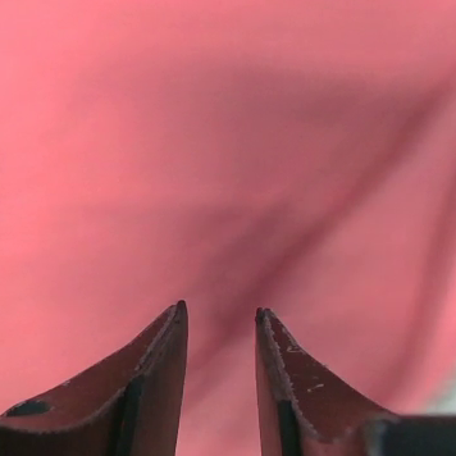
From the tips of the fingers, how far is it to the red cloth @ x=354, y=140? Use a full sentence. Answer: Distance from the claw tips to the red cloth @ x=354, y=140 is estimated at 0.082 m.
